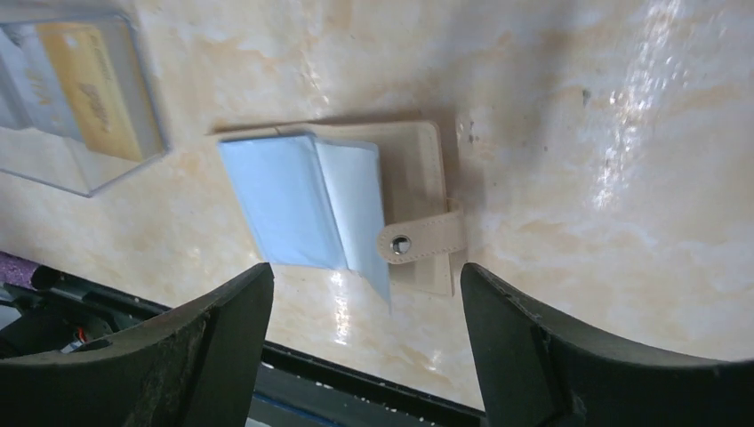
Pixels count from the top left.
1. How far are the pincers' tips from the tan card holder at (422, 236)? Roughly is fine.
about 0.04 m
